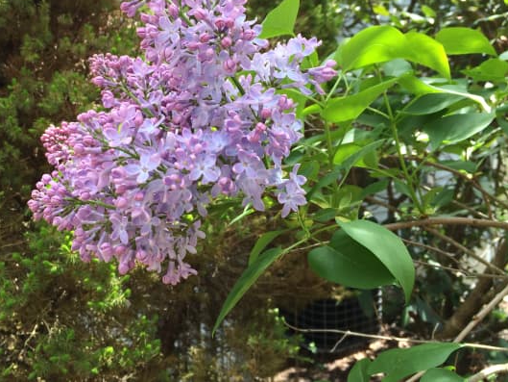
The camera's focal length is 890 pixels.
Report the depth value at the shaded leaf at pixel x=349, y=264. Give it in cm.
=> Approximately 53.0 cm.
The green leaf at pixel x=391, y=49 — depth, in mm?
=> That's 560 mm.
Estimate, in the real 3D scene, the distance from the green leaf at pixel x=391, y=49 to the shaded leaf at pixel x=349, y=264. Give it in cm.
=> It's about 13.8 cm.
